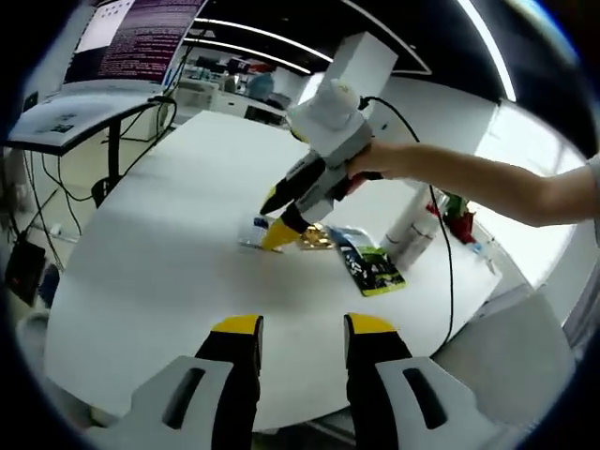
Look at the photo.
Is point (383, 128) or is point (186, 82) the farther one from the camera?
Point (383, 128)
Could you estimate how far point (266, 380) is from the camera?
Approximately 0.12 m
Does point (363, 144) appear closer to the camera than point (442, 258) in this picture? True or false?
True
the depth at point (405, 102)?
Approximately 2.67 m
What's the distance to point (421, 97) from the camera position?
Approximately 2.41 m
